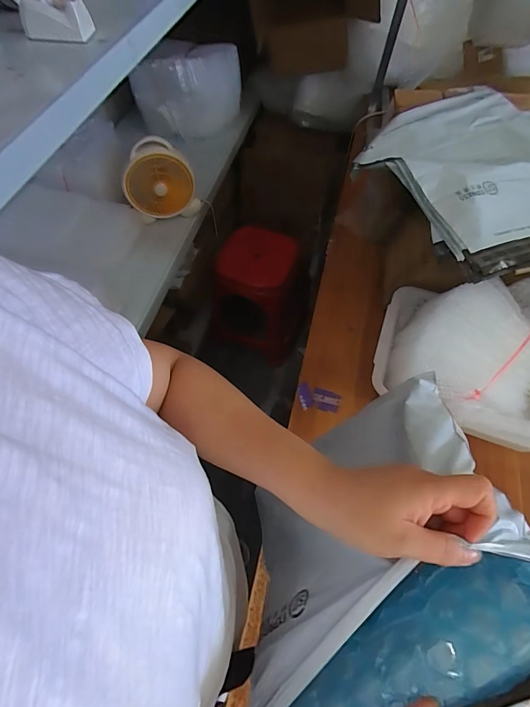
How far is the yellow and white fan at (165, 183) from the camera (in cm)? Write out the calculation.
Endpoints: (155, 135), (155, 220)
Physical span ≈ 25.6 cm
Span in the image = 220 - 135 = 85 px
Focal length ≈ 390 px
Depth = focal length · physical span / span in the image = 390 · 25.6 / 85 = 117.5 cm
